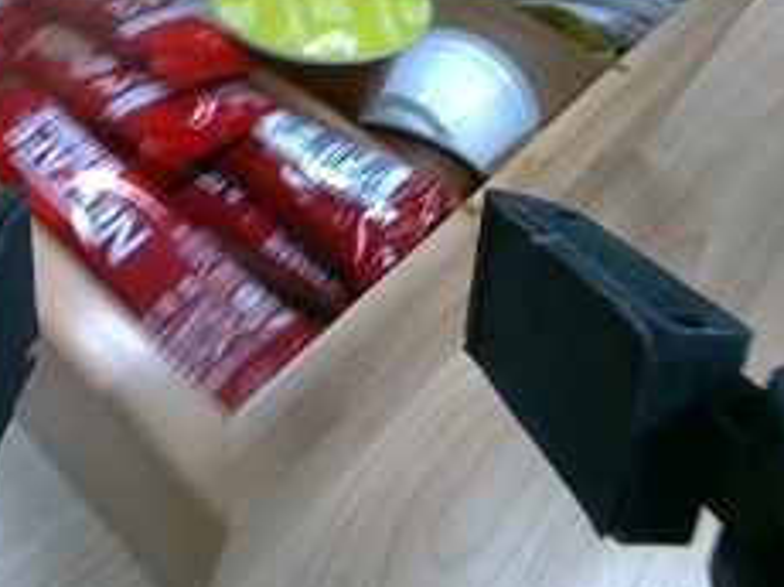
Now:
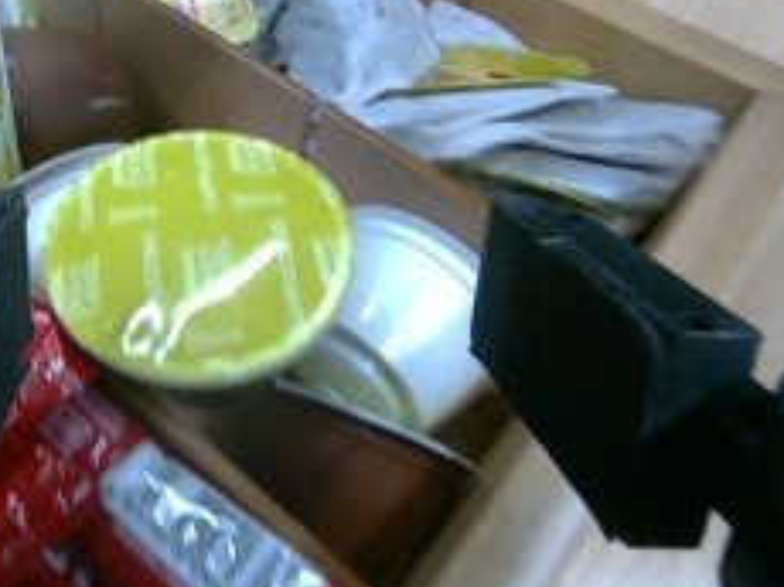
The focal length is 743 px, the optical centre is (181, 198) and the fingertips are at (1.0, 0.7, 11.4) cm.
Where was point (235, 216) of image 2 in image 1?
out of view
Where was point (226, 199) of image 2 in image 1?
out of view
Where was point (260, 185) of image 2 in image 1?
out of view
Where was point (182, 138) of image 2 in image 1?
out of view
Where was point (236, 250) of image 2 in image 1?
[348, 1]
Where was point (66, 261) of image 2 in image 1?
[228, 0]
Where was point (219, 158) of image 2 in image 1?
out of view
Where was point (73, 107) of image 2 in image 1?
out of view
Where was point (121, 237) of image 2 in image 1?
out of view
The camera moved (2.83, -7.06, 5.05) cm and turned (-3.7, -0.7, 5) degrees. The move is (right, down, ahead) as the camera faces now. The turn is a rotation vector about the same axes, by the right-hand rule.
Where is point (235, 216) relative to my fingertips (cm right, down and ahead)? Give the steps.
Same point in image 1: out of view, so can't triangulate
Depth by eye ≈ 12.7 cm
Right of the camera = (x − centre x) × depth ÷ focal length = (235 − 181) × 12.7 ÷ 743 = 0.9 cm
Down from the camera = (y − centre y) × depth ÷ focal length = (216 − 198) × 12.7 ÷ 743 = 0.3 cm
Offset = (right, down, depth) − fingertips = (0.9, 0.3, 12.7) − (1.0, 0.7, 11.4) = (-0.1, -0.4, 1.3) cm
Between the fingers? maybe
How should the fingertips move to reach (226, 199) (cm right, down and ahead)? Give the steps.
Same point in image 1: out of view, so can't triangulate
Depth by eye ≈ 13.0 cm
Right of the camera = (x − centre x) × depth ÷ focal length = (226 − 181) × 13.0 ÷ 743 = 0.8 cm
Down from the camera = (y − centre y) × depth ÷ focal length = (199 − 198) × 13.0 ÷ 743 = 0.0 cm
Offset = (right, down, depth) − fingertips = (0.8, 0.0, 13.0) − (1.0, 0.7, 11.4) = (-0.2, -0.7, 1.6) cm
Between the fingers? no
